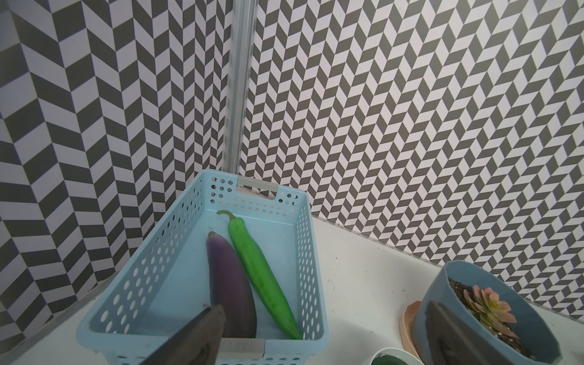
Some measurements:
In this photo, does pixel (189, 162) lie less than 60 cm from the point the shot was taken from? Yes
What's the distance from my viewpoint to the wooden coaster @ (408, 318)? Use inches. About 14 in
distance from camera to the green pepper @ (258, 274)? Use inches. About 13 in
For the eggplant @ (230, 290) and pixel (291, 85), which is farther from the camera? Pixel (291, 85)
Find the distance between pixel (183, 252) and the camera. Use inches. About 13 in
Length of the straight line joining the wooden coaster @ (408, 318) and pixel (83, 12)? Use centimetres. About 55 cm
